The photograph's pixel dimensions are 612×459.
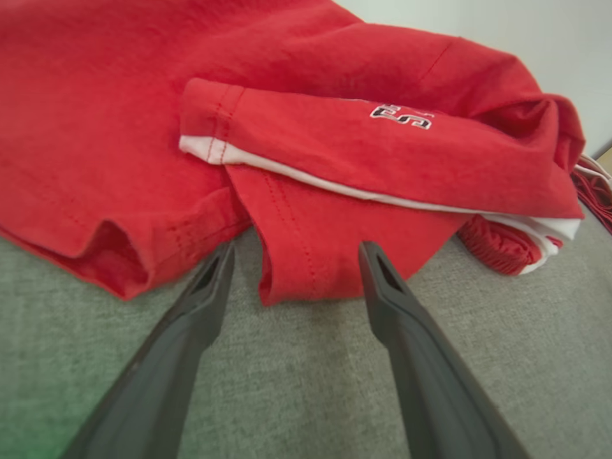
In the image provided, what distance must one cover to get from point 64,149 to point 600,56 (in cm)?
103.6

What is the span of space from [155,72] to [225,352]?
0.382 ft

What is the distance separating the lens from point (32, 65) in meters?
0.102

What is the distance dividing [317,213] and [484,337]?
0.296 ft

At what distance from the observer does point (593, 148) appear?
975mm

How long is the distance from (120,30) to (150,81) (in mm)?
23

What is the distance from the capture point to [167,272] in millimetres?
83

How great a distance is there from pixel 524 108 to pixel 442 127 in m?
0.054

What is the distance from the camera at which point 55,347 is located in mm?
70

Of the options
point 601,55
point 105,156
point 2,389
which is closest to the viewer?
point 2,389

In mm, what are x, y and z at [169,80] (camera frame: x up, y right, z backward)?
(64, -59, -128)

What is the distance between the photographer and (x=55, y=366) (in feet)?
0.222

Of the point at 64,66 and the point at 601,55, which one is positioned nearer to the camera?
the point at 64,66

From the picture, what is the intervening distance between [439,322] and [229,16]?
0.530 ft

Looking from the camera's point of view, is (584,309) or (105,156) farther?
(584,309)

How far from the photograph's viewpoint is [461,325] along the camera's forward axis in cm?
13.1

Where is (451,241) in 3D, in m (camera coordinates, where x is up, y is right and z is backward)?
(-0.006, 0.073, -0.161)

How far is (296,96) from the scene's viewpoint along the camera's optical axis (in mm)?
128

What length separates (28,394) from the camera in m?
0.063

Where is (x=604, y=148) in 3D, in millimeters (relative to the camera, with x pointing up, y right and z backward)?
(263, 971, -1003)

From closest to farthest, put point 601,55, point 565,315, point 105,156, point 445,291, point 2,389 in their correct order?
point 2,389 < point 105,156 < point 445,291 < point 565,315 < point 601,55

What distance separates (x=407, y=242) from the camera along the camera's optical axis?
0.122 meters

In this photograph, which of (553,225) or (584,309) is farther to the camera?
(584,309)
